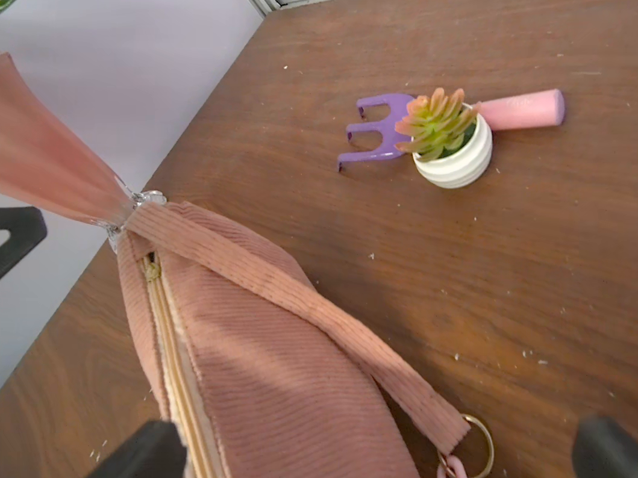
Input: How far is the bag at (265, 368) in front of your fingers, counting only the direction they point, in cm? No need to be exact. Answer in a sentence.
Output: The approach depth from the fingertips to the bag at (265, 368) is about 10 cm.
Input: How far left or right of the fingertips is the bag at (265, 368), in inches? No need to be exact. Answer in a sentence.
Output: To line the gripper up with the bag at (265, 368), it needs to move 2 in left.
